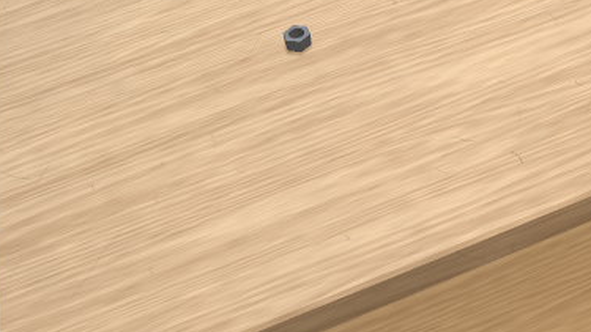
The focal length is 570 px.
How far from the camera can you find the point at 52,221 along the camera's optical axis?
0.31 meters

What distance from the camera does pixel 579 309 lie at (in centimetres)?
103.7

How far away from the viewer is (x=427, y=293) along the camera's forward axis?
1.10m

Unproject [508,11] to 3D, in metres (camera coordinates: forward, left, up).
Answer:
(0.366, -0.135, 0.097)

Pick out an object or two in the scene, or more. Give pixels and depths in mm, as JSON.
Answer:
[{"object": "nut", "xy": [297, 38], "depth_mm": 367}]

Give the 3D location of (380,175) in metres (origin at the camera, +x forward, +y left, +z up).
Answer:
(0.296, -0.044, -0.005)

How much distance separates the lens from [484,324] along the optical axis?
1043 mm

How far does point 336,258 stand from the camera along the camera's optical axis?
267mm

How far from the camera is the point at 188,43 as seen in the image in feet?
1.30

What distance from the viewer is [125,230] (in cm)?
29.7

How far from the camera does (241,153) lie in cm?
32.1

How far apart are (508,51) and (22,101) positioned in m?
0.31
